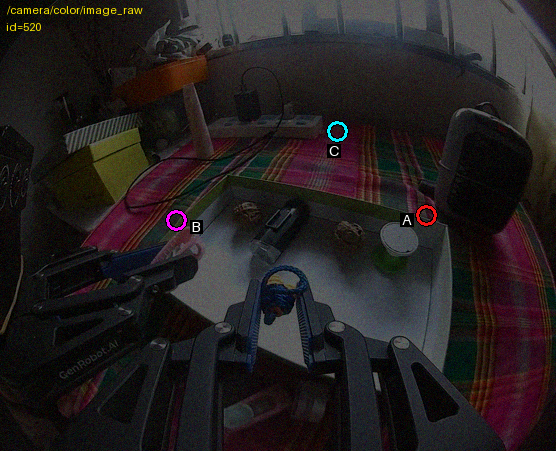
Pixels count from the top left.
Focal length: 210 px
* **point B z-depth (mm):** 254
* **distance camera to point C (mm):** 383
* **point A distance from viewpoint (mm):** 203
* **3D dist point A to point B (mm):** 306
